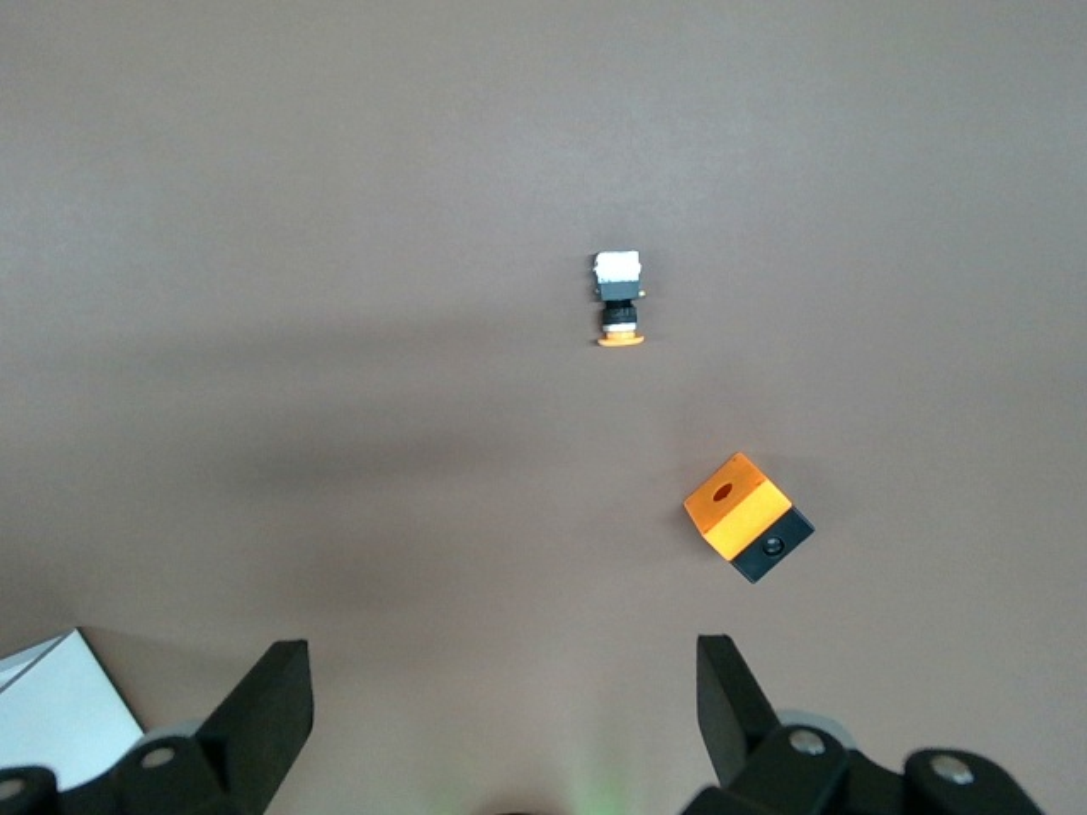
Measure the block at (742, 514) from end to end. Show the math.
Actual size ≈ 9.1 cm
Endpoints: (710, 478), (782, 557)
Size in pixels = √((782 - 710)² + (557 - 478)²) = 107 px
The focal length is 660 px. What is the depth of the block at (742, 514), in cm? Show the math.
Depth = focal length · actual size / size in pixels = 660 · 9.1 / 107 = 56.1 cm
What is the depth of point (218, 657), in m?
0.63
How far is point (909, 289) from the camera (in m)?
0.56
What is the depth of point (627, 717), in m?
0.67
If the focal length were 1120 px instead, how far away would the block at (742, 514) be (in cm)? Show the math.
Depth = focal length · actual size / size in pixels = 1120 · 9.1 / 107 = 95.3 cm
